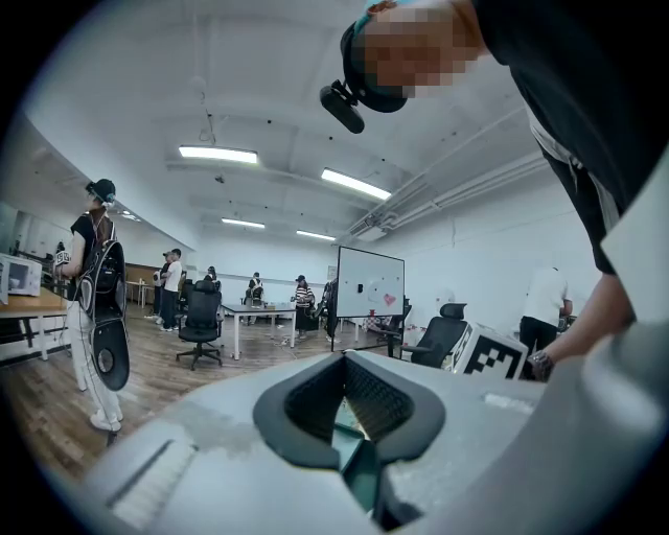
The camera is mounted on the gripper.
The spot at 274,275 to the whiteboard at pixel 368,285, how far?
Options: 3.94 metres | 5.90 metres
3.94 metres
Is it the whiteboard at pixel 368,285 or the spot at 406,170 that's farther from the camera?
Options: the spot at 406,170 | the whiteboard at pixel 368,285
the spot at 406,170
how far between the spot at 465,215 and the spot at 471,253
Options: 0.34 metres | 0.72 metres
0.72 metres
At what distance from the camera does the spot at 471,253 appear?
Options: 2.21 metres | 1.13 metres
2.21 metres
